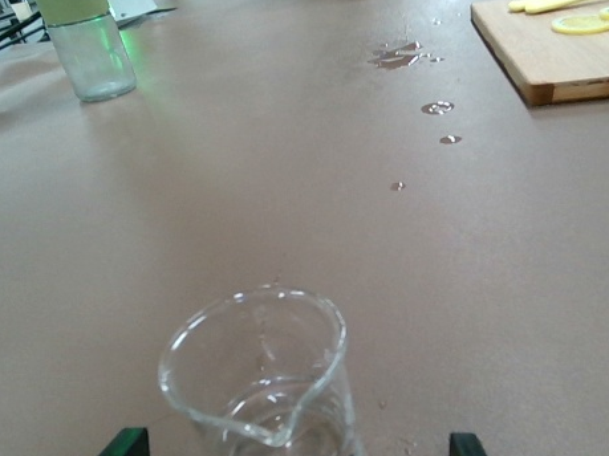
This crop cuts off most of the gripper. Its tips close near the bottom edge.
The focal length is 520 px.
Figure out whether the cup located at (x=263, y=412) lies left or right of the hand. Left
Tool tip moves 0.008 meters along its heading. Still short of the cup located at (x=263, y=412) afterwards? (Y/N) Y
